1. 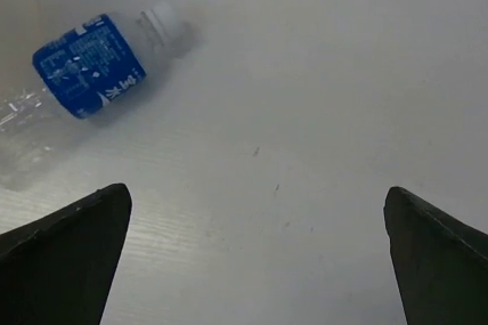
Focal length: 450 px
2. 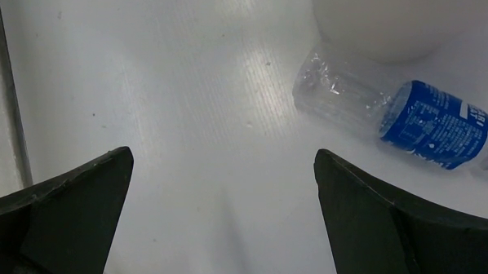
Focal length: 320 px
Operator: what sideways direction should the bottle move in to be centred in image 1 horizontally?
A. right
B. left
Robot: A. right
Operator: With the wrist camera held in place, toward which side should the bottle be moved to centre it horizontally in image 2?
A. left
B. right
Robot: A. left
